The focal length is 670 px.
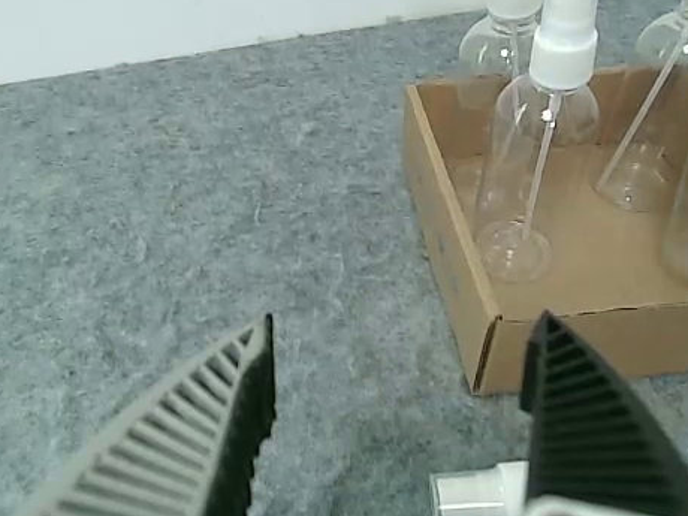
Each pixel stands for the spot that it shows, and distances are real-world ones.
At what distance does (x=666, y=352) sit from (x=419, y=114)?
0.532 ft

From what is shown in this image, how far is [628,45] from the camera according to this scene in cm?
49.5

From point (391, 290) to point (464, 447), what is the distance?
0.09m

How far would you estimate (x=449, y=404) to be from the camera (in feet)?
0.95

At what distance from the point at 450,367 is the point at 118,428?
22.2 centimetres

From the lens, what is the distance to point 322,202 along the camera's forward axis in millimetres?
389

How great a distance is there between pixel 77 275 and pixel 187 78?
0.20 meters

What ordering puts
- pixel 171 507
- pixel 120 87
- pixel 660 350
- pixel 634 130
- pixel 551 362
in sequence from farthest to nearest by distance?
pixel 120 87
pixel 634 130
pixel 660 350
pixel 551 362
pixel 171 507

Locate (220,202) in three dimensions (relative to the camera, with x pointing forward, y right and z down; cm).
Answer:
(39.3, -7.2, -3.2)

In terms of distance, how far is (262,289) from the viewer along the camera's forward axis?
13.41 inches

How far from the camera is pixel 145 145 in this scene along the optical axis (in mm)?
439

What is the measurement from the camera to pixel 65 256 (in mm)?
364

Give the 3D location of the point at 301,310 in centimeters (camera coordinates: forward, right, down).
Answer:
(33.0, -2.1, 2.5)

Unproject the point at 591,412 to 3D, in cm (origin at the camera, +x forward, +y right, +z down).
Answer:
(10.1, 3.6, 2.3)

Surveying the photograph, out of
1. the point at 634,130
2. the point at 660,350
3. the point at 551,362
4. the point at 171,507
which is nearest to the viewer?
the point at 171,507

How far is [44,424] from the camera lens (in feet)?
0.96

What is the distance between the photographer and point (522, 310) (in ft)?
1.08

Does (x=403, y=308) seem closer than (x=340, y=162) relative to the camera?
Yes

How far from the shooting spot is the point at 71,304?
33.9 centimetres

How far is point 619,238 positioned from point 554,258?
0.132 feet

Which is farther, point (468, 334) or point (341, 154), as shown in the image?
point (341, 154)

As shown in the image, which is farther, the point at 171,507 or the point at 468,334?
the point at 468,334

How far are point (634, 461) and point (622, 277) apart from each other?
0.27m
